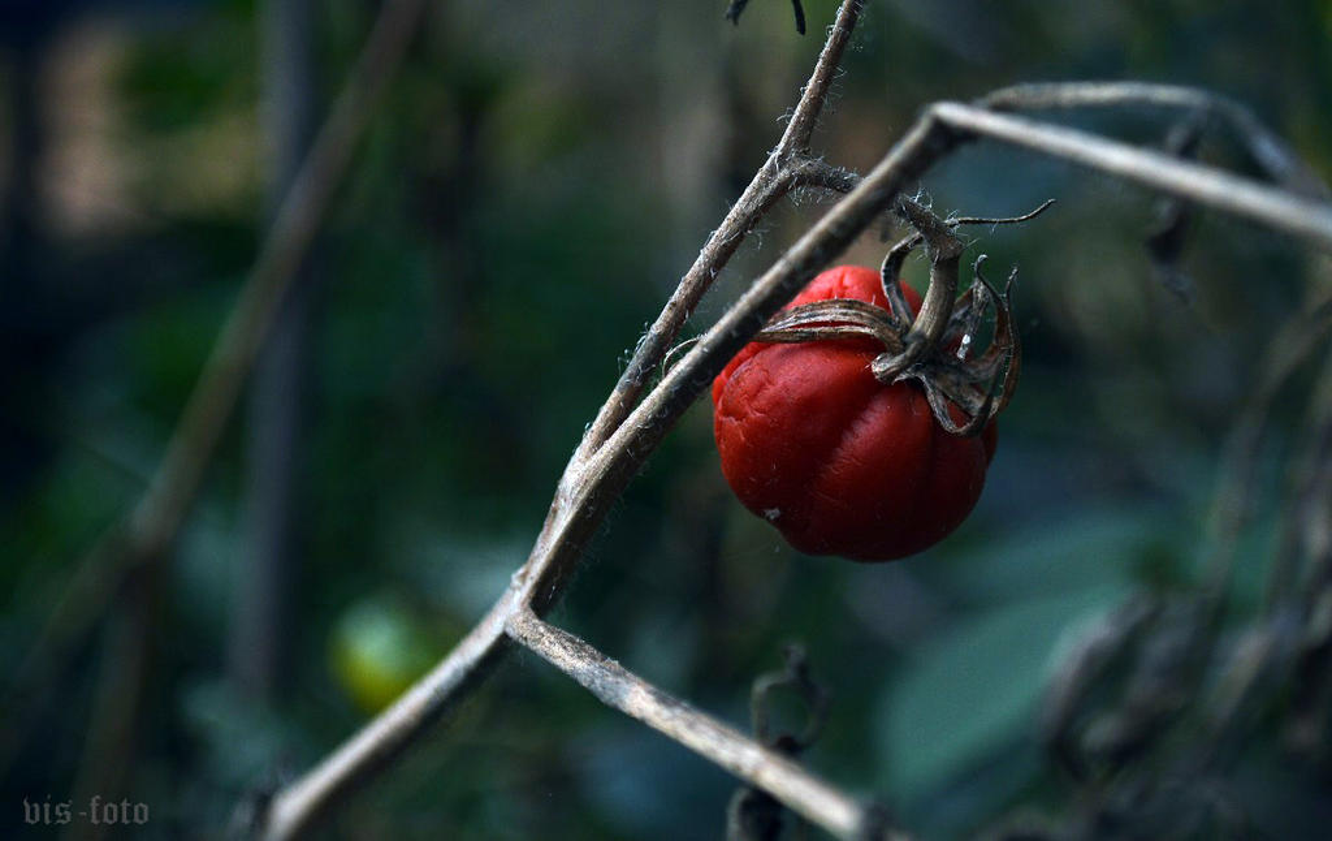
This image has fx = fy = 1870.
Q1. What's the depth to the red tomato? A rough figure will do. Reply in plain English.
A1. Looking through the camera, the red tomato is about 30 cm away.

Q2. Estimate the distance that separates the dried calyx near (x=932, y=328) and the blurred leaf near (x=974, y=689). A rough figure will do. Reply in plain English.
A2. From the dried calyx near (x=932, y=328) to the blurred leaf near (x=974, y=689) it is 28 cm.

Q3. camera to the blurred leaf near (x=974, y=689) distance pls
A rough figure will do. Reply in plain English.
A3. From the lens, the blurred leaf near (x=974, y=689) is about 55 cm away.

Q4. Can you estimate how far the red tomato near (x=843, y=441) is from the spot at (x=837, y=505)? A rough figure will do. Reply in plain English.
A4. Measured point to point, the spot at (x=837, y=505) and the red tomato near (x=843, y=441) are 1 cm apart.

Q5. Taking depth into account, what's the distance between the spot at (x=260, y=664) and the spot at (x=459, y=598)? A rough figure will do. Reply in plain English.
A5. The 3D distance between the spot at (x=260, y=664) and the spot at (x=459, y=598) comes to 7 cm.

Q6. Tell me how far into the scene the dried calyx sits, measured from the camera. A rough figure will do. Reply in plain English.
A6. Seen from the camera, the dried calyx lies at a depth of 29 cm.

Q7. How far does the camera sit from the spot at (x=1229, y=706)? A rough figure will do. Reply in plain English.
A7. The distance between the lens and the spot at (x=1229, y=706) is 45 cm.

